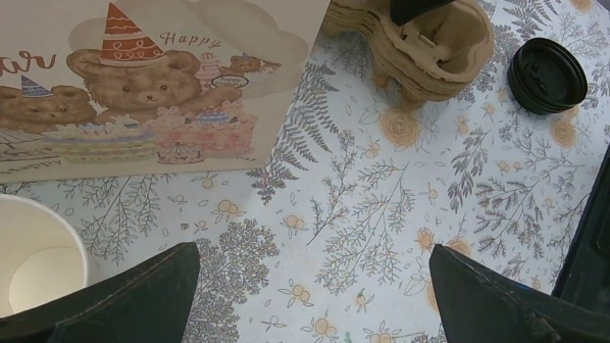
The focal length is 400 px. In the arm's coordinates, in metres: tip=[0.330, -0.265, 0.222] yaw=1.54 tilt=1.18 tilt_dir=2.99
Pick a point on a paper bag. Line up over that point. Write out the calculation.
Paper bag: at (154, 18)
Going straight down, the gripper lands at: (248, 292)
Offset right in the picture: about -0.067 m
Offset up in the picture: about 0.093 m
Picture right, in the arm's axes = (cos(yaw), sin(yaw)) = (cos(1.54), sin(1.54)) = (0.031, 1.000)
Picture up, in the arm's axes = (-sin(yaw), cos(yaw)) = (-1.000, 0.031)
Move = offset right * picture right + offset up * picture up = -0.067 * (0.031, 1.000) + 0.093 * (-1.000, 0.031) = (-0.095, -0.064) m
Goal = tip + move = (0.330, -0.265) + (-0.095, -0.064) = (0.235, -0.329) m
Length of the move = sqrt((-0.095)^2 + (-0.064)^2) = 0.115 m
Lined up before moving (within 0.02 m)? 0.115 >= 0.02, so no
